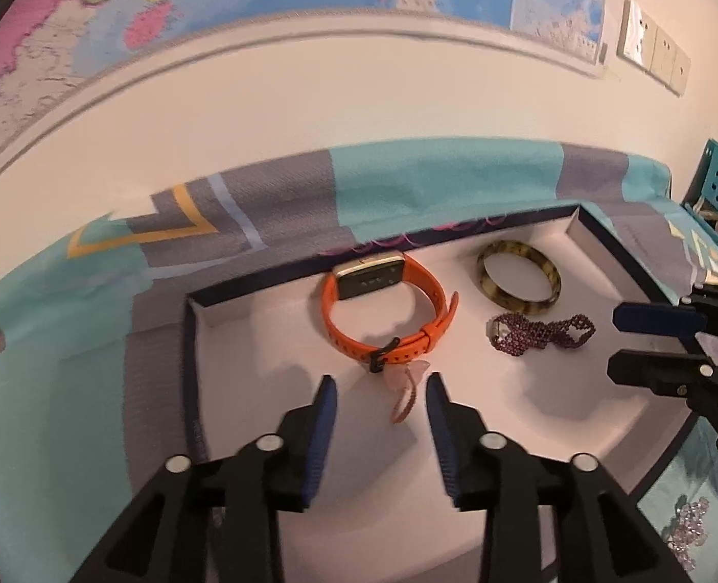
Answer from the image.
Point [258, 381] is how far from the camera? Report lengths in metres. Roughly is fine.
0.15 metres

How far is it from point [621, 414] over to point [258, 381]? Report lengths in metres. Roughly is fine.
0.21 metres

Compare the depth of point [384, 199] and point [621, 414]; which is closer to the camera?
Point [621, 414]

I need the depth offset of point [218, 213] relative to point [393, 513], please. Report lengths in metres. Roughly is fine.
0.11 metres

